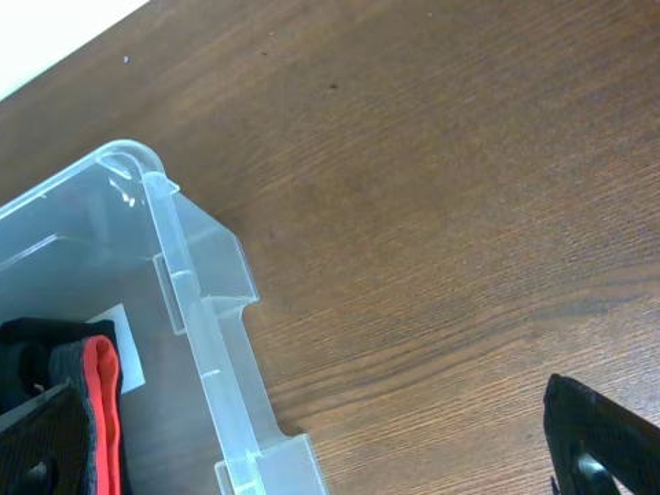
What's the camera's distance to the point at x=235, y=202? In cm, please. Roughly 37 cm.
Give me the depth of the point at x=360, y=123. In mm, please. Roughly 352 mm.
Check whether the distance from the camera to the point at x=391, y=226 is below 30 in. Yes.
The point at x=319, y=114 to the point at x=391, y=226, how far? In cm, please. Roughly 11 cm.
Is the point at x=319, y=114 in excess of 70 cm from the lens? No.
